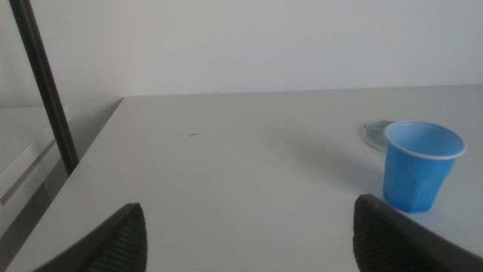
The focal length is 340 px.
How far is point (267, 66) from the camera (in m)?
0.621
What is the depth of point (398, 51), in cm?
62.4
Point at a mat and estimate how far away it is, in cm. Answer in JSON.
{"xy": [375, 134], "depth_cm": 48.9}
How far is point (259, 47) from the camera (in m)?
0.603
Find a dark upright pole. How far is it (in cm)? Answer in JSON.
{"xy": [45, 84], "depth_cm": 40.0}
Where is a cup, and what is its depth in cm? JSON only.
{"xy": [419, 166], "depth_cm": 31.5}
